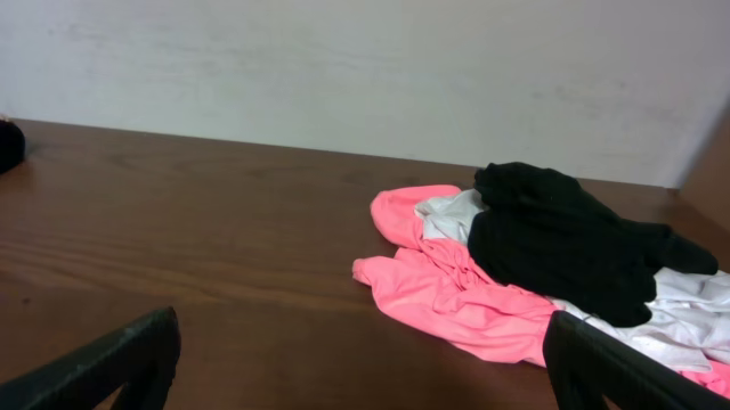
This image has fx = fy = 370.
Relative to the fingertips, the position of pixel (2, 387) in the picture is lower.
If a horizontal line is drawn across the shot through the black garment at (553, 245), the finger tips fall below it.
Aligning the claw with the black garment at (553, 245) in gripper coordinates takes 16.4 cm right and 9.4 cm down.
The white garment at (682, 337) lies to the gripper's right.
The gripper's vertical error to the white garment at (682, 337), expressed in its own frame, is 13.8 cm down.
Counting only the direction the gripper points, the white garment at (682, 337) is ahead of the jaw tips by 14.1 cm.
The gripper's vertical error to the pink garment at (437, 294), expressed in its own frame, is 13.5 cm down.
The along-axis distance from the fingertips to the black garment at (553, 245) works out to 20.3 cm.
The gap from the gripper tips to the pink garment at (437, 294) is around 24.2 cm.
